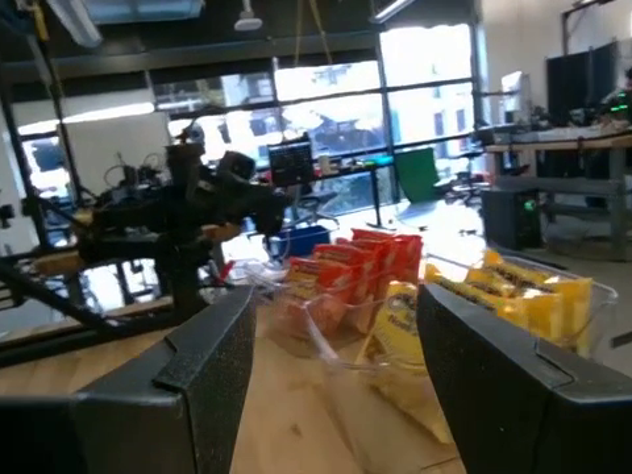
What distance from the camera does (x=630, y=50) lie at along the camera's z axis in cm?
337.1

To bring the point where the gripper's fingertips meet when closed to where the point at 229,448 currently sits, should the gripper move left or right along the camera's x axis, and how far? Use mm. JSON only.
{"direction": "left", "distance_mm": 24}

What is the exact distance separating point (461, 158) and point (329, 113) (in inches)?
57.72

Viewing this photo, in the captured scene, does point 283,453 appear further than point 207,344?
Yes

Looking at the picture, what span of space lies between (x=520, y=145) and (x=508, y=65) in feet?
4.384

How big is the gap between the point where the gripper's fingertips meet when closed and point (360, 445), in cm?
30.1

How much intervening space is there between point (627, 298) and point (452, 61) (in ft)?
10.421

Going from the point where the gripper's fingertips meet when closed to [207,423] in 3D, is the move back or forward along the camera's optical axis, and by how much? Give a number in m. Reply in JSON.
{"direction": "back", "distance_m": 0.043}

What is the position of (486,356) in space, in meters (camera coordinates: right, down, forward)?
(0.030, 0.021, 0.077)

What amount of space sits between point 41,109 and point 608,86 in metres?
4.643

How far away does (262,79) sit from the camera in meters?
4.407

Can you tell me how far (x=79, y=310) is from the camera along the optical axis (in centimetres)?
71.9

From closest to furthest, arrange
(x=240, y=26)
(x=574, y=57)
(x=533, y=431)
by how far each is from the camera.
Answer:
(x=533, y=431) → (x=574, y=57) → (x=240, y=26)

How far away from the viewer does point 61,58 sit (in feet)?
13.115

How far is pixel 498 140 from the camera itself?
12.447ft

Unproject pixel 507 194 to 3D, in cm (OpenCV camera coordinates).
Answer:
(160.4, -36.0, 362.7)

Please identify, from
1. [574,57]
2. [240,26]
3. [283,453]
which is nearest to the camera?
[283,453]

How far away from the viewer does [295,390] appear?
457 mm

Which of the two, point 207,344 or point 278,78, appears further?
point 278,78

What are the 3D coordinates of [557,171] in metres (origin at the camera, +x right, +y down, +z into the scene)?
(2.004, -0.542, 3.593)

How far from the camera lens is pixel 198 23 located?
4.239m

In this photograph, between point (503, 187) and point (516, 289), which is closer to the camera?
point (516, 289)

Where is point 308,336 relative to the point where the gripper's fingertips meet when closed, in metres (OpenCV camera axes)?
(-0.018, 0.115, 0.467)

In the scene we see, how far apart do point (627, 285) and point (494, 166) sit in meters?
1.711

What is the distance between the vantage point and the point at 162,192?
2.225ft

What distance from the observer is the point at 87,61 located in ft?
13.282

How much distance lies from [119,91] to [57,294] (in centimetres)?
401.5
